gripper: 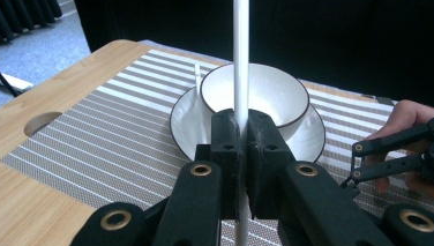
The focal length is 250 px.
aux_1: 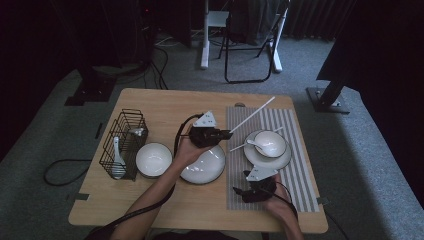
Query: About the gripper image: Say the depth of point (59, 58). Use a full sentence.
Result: The camera is separated from point (59, 58) by 1639mm.
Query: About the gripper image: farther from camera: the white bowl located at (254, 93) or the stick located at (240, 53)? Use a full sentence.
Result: From the camera's viewpoint, the farther of the white bowl located at (254, 93) and the stick located at (240, 53) is the white bowl.
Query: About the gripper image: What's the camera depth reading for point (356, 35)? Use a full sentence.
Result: Point (356, 35) is at a depth of 1036mm.
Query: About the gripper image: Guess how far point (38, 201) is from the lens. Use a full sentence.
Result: From where the picture was taken, point (38, 201) is about 240mm away.
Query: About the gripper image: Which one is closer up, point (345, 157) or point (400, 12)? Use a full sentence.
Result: When point (345, 157) and point (400, 12) are compared by distance to the camera, the closer is point (345, 157).
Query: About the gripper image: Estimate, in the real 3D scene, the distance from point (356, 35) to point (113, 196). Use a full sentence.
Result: Taking depth into account, point (356, 35) and point (113, 196) are 1132mm apart.
